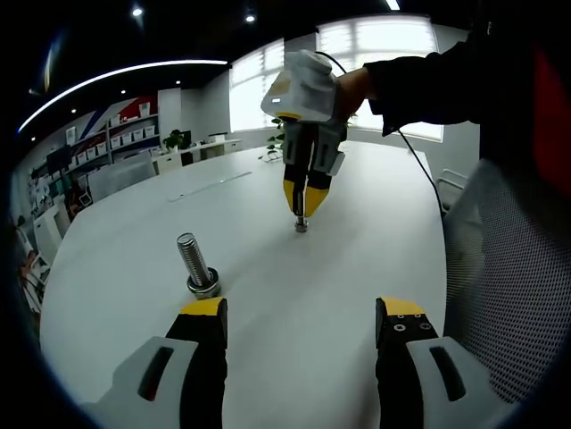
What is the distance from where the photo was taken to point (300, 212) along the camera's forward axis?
0.878ft

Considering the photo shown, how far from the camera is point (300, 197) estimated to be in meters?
0.260

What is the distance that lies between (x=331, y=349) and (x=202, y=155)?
3649 millimetres

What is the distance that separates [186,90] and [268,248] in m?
6.292

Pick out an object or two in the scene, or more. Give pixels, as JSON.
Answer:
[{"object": "curved strip light", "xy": [126, 70]}, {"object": "windows", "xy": [375, 54]}]

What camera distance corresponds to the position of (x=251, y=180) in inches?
21.39

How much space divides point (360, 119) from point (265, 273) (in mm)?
2695

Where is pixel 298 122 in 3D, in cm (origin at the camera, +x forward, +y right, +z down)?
(21.9, 0.2, -12.2)

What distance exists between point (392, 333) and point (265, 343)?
10.0cm

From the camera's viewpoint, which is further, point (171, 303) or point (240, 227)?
point (240, 227)

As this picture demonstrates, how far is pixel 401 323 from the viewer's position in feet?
0.251

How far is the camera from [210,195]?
0.448m

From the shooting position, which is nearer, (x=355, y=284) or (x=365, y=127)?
(x=355, y=284)

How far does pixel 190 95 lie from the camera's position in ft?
13.586

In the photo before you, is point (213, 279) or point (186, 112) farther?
point (186, 112)

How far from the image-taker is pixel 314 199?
0.779ft

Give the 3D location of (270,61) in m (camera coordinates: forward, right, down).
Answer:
(2.769, -0.522, -3.131)

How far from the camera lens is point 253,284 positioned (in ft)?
0.610
